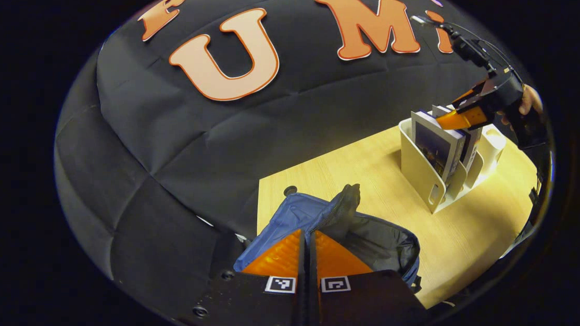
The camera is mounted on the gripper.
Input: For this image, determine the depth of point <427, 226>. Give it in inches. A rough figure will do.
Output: Approximately 12 inches
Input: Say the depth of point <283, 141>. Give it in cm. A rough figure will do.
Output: Approximately 64 centimeters
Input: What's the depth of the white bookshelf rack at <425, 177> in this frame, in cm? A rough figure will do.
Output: Approximately 33 centimeters
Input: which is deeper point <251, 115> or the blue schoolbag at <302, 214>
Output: Point <251, 115>
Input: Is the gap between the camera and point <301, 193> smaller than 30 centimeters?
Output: No
